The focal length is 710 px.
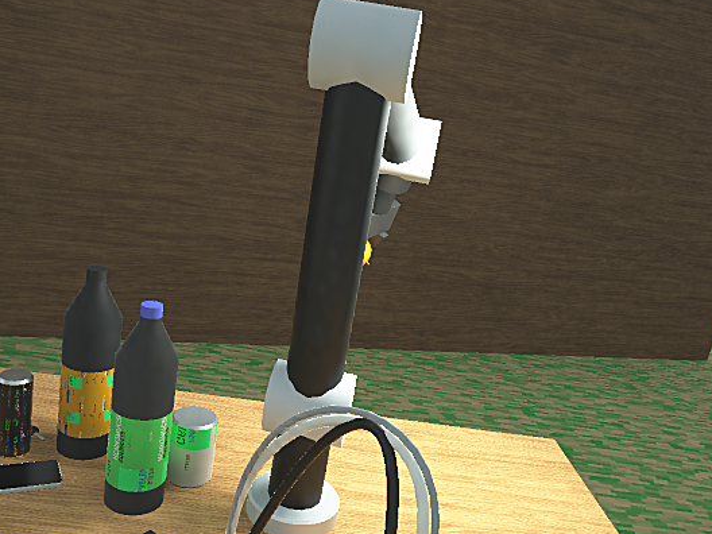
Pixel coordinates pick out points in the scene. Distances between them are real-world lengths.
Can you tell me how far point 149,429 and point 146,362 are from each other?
4.00 inches

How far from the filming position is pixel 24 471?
1046mm

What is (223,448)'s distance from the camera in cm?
122.6

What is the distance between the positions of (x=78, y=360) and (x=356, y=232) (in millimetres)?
495

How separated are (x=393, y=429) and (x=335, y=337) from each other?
1.036 feet

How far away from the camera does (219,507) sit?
1060 millimetres

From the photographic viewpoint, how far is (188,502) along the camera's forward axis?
1059 mm

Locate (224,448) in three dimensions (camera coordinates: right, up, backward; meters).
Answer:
(-0.231, -0.319, -1.227)

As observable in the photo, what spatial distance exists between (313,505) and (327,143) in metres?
0.54

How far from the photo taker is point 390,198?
1.27 m

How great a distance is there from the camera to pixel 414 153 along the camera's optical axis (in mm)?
1159

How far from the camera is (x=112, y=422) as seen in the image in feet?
3.22

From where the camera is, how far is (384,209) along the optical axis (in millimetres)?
1280

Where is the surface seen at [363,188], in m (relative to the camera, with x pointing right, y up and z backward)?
(0.009, 0.099, -0.885)

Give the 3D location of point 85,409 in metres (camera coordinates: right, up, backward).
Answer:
(-0.425, -0.224, -1.092)

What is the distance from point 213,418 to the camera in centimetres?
109.8
